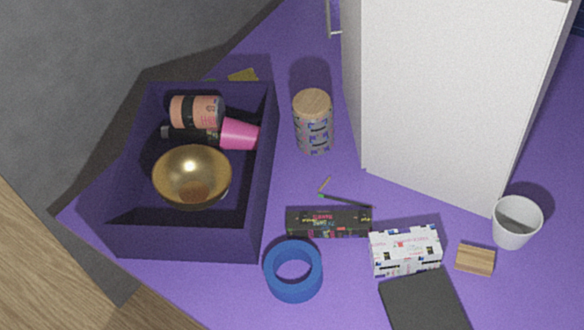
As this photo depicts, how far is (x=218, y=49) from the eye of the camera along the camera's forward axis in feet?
5.28

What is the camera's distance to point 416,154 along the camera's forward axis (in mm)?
1075

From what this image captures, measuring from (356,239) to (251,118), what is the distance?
415 millimetres

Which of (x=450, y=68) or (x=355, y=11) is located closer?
(x=450, y=68)

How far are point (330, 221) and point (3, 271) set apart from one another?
1341 millimetres

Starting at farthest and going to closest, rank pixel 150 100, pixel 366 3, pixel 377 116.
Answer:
pixel 150 100 → pixel 377 116 → pixel 366 3

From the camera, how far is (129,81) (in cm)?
136.5

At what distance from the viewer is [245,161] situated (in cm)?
125.7

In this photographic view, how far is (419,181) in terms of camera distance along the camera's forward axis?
1.14 m

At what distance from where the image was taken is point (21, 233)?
1964 mm

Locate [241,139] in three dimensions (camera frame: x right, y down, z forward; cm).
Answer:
(-10.9, -5.6, 118.0)

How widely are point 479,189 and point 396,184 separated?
0.607ft

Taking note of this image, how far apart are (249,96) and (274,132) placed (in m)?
0.10

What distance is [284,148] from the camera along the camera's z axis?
4.176 feet

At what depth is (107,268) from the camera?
63.36 inches

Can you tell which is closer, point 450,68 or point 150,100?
point 450,68

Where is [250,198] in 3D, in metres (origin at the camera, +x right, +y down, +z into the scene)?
(-0.080, 0.065, 1.051)

